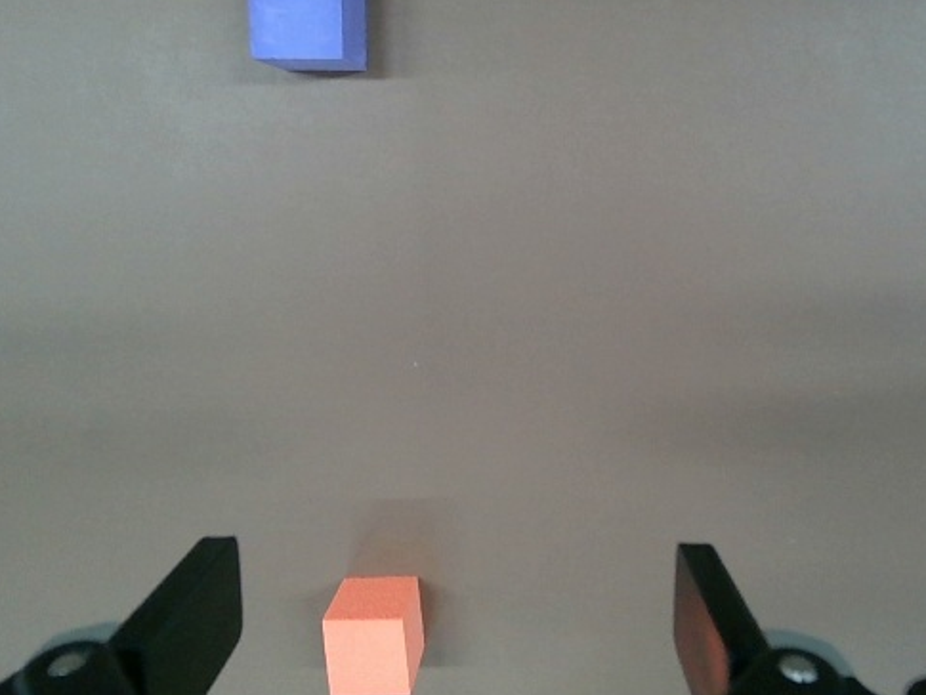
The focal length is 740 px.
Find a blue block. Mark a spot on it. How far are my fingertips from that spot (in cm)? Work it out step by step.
Where the fingertips would meet: at (464, 556), depth ≈ 16.4 cm
Blue block: at (306, 2), depth ≈ 45.9 cm
Forward = object depth - fingertip depth = 45.9 - 16.4 = 29.5 cm
Right of the fingertips ≈ -11.8 cm
Down from the fingertips ≈ -23.7 cm
Distance = √(forward² + right² + down²) = √(29.5² + (-11.8)² + (-23.7)²) = 39.6 cm
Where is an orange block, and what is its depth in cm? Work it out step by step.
Pixel: (375, 617)
Edges: (323, 636), (422, 636)
Size in pixels = 422 - 323 = 99 px
Physical size ≈ 7.5 cm
Distance from the camera = focal length × physical size / size in pixels = 740 × 7.5 / 99 = 56.1 cm
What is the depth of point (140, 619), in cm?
11.7
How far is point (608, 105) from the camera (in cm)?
52.0
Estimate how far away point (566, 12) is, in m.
0.511
